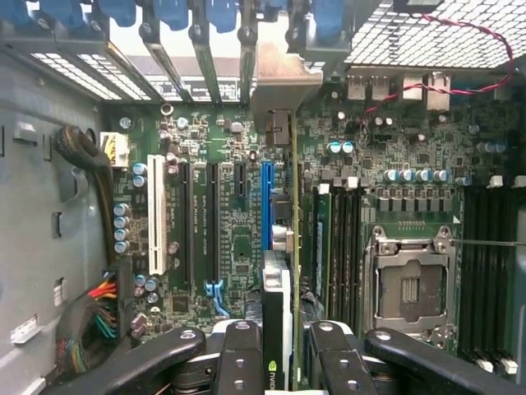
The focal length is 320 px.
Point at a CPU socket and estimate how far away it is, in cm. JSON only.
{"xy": [408, 289], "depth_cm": 25.8}
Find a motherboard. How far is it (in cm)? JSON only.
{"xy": [230, 247], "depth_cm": 24.8}
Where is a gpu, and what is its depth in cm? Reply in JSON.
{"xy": [276, 304], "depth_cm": 12.5}
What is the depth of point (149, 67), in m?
0.166
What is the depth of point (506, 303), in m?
0.263
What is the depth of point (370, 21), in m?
0.153
